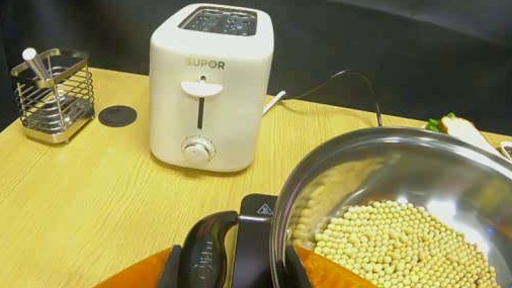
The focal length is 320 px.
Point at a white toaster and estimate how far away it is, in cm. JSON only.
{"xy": [211, 43], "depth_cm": 28.2}
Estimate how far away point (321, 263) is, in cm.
12.4
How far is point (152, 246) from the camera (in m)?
0.250
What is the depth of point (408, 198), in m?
0.238
